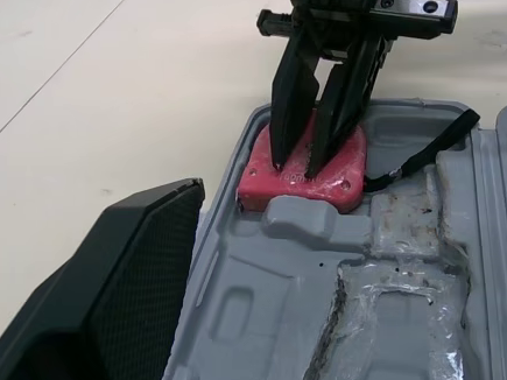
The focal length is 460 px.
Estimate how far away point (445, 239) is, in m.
0.190
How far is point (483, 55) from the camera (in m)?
0.304
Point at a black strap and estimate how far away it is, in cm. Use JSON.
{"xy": [459, 128], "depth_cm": 22.1}
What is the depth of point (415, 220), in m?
0.206
